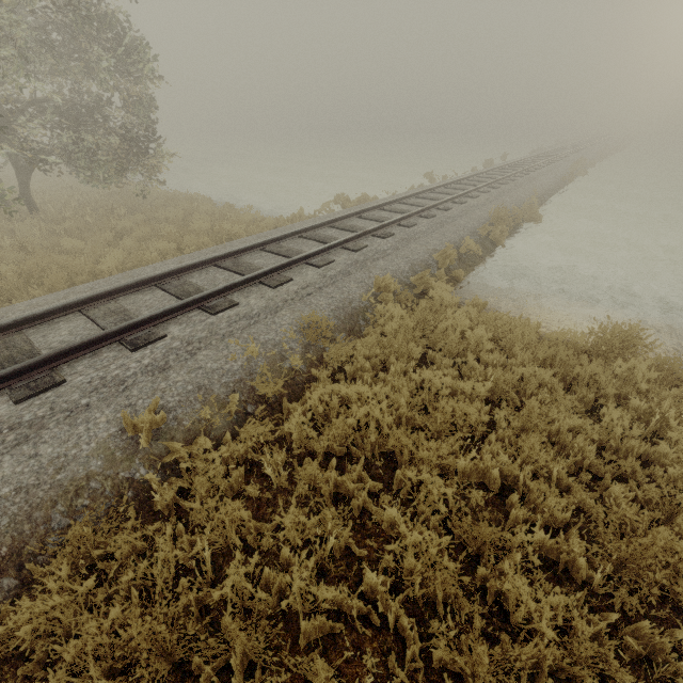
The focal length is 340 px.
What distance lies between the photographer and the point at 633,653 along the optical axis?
2723 millimetres

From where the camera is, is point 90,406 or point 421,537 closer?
point 421,537

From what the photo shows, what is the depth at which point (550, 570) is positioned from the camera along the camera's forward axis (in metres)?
3.30

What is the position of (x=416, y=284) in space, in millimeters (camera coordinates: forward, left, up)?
(7980, -1758, 1334)

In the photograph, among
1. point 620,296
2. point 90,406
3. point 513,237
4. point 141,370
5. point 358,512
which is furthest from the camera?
point 513,237

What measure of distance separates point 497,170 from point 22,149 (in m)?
22.3

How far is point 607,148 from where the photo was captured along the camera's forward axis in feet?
114

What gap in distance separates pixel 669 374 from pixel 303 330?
19.2 feet

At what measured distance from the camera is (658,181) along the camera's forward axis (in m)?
25.6

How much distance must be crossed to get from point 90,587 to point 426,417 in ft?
11.8

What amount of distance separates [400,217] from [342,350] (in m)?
6.83

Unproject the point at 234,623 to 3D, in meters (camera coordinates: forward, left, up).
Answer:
(2.74, 0.86, -2.26)

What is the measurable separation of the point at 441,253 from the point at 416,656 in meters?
8.03

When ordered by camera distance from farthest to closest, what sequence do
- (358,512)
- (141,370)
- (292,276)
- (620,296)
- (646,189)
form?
(646,189) > (620,296) > (292,276) > (141,370) > (358,512)

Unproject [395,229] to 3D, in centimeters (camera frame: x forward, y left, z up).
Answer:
(1041, -164, 340)

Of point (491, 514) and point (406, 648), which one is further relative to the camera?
point (491, 514)

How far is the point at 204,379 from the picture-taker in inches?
190

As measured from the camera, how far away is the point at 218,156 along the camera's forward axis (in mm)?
34938

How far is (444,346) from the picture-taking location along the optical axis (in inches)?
237

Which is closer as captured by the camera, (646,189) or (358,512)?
(358,512)

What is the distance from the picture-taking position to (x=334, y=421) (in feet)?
13.9

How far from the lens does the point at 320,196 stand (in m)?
19.1
